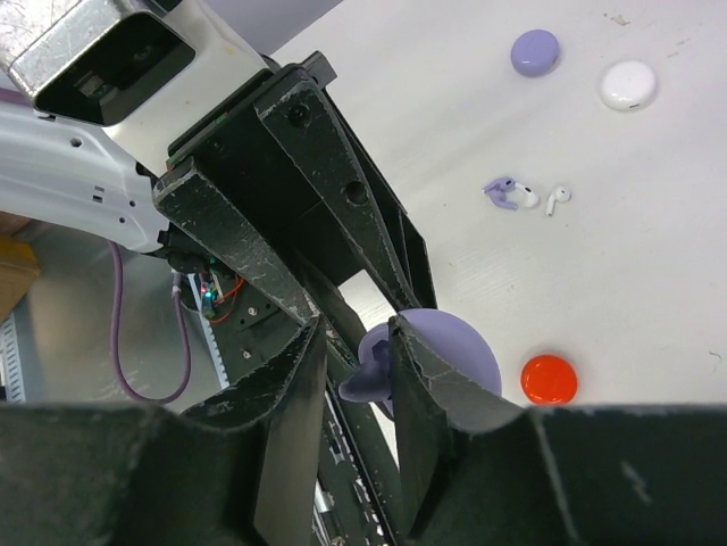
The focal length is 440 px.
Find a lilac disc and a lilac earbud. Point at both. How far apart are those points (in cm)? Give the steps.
Lilac disc: pixel (536, 50), depth: about 47.5 cm
Lilac earbud: pixel (501, 187), depth: about 46.6 cm
Gap across the image: about 15.6 cm
Depth gap = 47.5 - 46.6 = 0.9 cm
Total distance = sqrt(gap across the image^2 + depth gap^2) = sqrt(15.6^2 + 0.9^2) = 15.6 cm
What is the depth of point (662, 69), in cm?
44.3
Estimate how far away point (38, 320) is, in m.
0.69
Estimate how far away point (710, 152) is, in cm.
41.3
